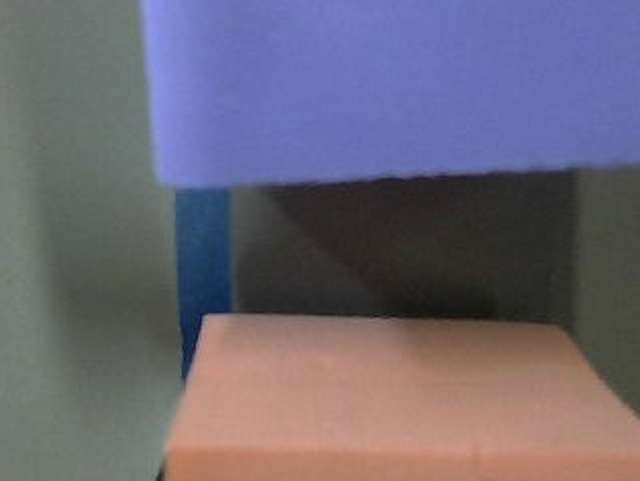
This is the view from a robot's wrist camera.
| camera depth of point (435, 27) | 102 mm |
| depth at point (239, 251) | 166 mm |
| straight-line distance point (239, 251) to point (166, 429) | 36 mm |
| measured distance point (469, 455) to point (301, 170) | 39 mm |
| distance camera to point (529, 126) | 103 mm |
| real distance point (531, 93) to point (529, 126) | 3 mm |
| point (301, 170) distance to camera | 104 mm |
